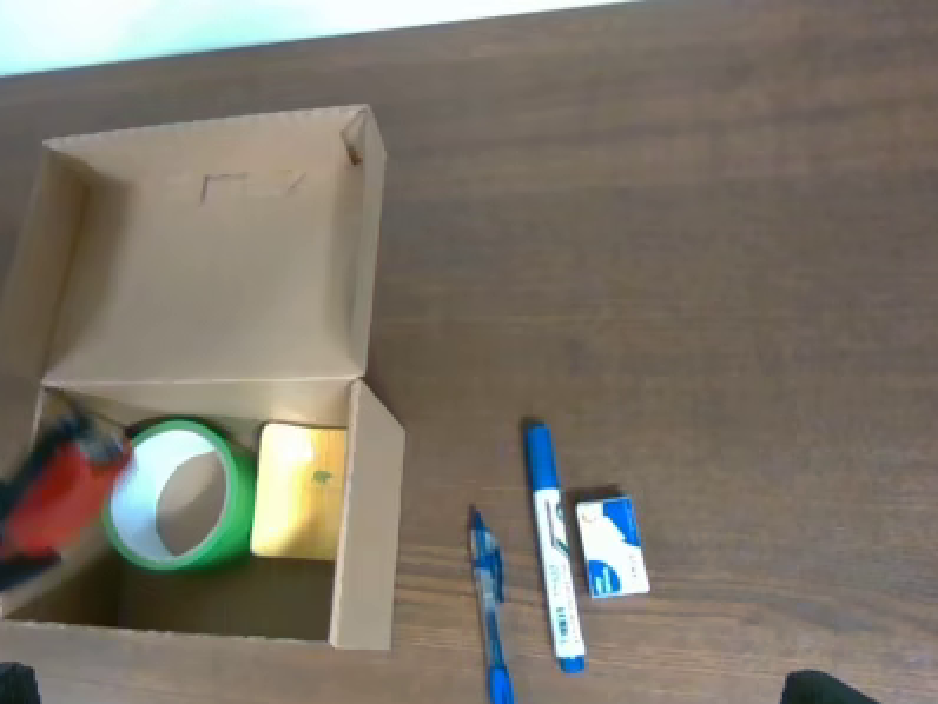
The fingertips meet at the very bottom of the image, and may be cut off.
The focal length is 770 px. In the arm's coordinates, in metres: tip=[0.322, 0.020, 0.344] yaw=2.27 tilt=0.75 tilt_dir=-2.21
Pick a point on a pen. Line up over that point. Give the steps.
Pen: at (479, 540)
Spot straight below the gripper: (550, 666)
Offset right in the picture ≈ -0.037 m
Offset up in the picture ≈ 0.071 m
Picture right, in the arm's axes = (cos(yaw), sin(yaw)) = (cos(2.27), sin(2.27)) = (-0.644, 0.765)
Picture up, in the arm's axes = (-sin(yaw), cos(yaw)) = (-0.765, -0.644)
Move = offset right × picture right + offset up × picture up = -0.037 × (-0.644, 0.765) + 0.071 × (-0.765, -0.644) = (-0.030, -0.074) m
Goal = tip + move = (0.322, 0.020) + (-0.030, -0.074) = (0.292, -0.054) m
Length of the move = √((-0.030)² + (-0.074)²) = 0.080 m
Lined up already (within 0.02 m)? 0.080 ≥ 0.02, so no
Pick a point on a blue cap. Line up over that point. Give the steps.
Blue cap: at (538, 436)
Spot straight below the gripper: (550, 666)
Offset right in the picture ≈ -0.001 m
Offset up in the picture ≈ 0.130 m
Picture right, in the arm's axes = (cos(yaw), sin(yaw)) = (cos(2.27), sin(2.27)) = (-0.644, 0.765)
Picture up, in the arm's axes = (-sin(yaw), cos(yaw)) = (-0.765, -0.644)
Move = offset right × picture right + offset up × picture up = -0.001 × (-0.644, 0.765) + 0.130 × (-0.765, -0.644) = (-0.099, -0.084) m
Goal = tip + move = (0.322, 0.020) + (-0.099, -0.084) = (0.223, -0.064) m
Length of the move = √((-0.099)² + (-0.084)²) = 0.130 m
Lined up already (within 0.02 m)? 0.130 ≥ 0.02, so no
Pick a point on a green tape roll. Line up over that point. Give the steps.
Green tape roll: at (175, 516)
Spot straight below the gripper: (550, 666)
Offset right in the picture ≈ -0.237 m
Offset up in the picture ≈ 0.092 m
Picture right, in the arm's axes = (cos(yaw), sin(yaw)) = (cos(2.27), sin(2.27)) = (-0.644, 0.765)
Picture up, in the arm's axes = (-sin(yaw), cos(yaw)) = (-0.765, -0.644)
Move = offset right × picture right + offset up × picture up = -0.237 × (-0.644, 0.765) + 0.092 × (-0.765, -0.644) = (0.082, -0.241) m
Goal = tip + move = (0.322, 0.020) + (0.082, -0.241) = (0.404, -0.221) m
Length of the move = √(0.082² + (-0.241)²) = 0.255 m
Lined up already (within 0.02 m)? 0.255 ≥ 0.02, so no
